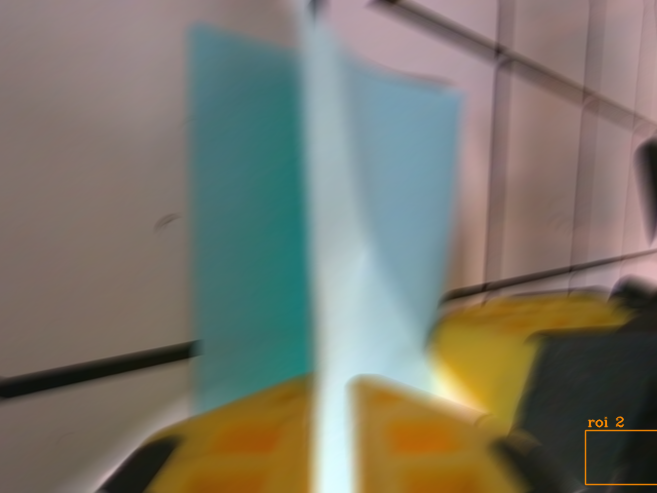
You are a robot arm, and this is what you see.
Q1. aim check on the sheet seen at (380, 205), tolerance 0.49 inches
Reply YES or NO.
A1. NO.

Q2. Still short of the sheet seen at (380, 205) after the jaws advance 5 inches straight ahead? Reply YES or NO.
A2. NO.

